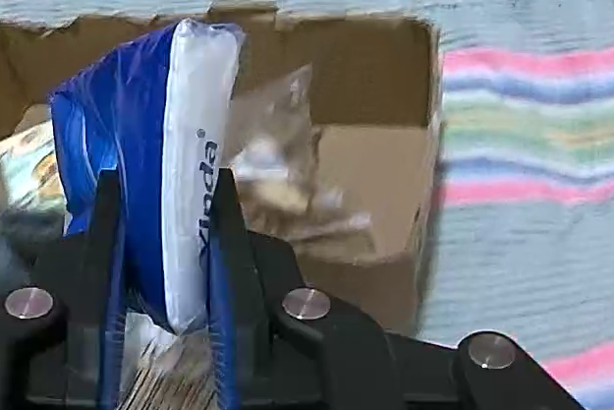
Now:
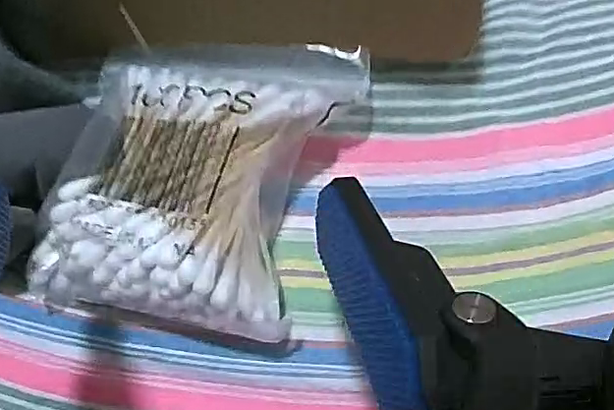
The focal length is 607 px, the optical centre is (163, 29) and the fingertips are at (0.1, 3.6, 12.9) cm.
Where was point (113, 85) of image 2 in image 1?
[131, 332]
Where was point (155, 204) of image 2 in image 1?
out of view
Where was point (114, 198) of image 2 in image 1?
out of view
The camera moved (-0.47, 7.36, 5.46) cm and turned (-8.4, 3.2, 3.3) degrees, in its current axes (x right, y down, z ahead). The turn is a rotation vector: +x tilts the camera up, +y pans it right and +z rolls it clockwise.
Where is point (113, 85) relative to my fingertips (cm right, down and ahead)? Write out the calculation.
In image 1: (131, 332)
Lens distortion: too large to triangulate
Depth by eye ~ 19.1 cm
Right of the camera = (x - centre x) * depth / focal length = (113 - 163) * 19.1 / 607 = -1.6 cm
Down from the camera = (y - centre y) * depth / focal length = (85 - 29) * 19.1 / 607 = 1.8 cm
Offset = (right, down, depth) - fingertips = (-1.6, 1.8, 19.1) - (0.1, 3.6, 12.9) = (-1.7, -1.8, 6.2) cm
Is that point where the fingertips would close? no
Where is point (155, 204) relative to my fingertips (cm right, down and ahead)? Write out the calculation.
In image 1: out of view, so can't triangulate
Depth by eye ~ 14.6 cm
Right of the camera = (x - centre x) * depth / focal length = (155 - 163) * 14.6 / 607 = -0.2 cm
Down from the camera = (y - centre y) * depth / focal length = (204 - 29) * 14.6 / 607 = 4.2 cm
Offset = (right, down, depth) - fingertips = (-0.2, 4.2, 14.6) - (0.1, 3.6, 12.9) = (-0.3, 0.6, 1.7) cm
Is that point where the fingertips would close? maybe
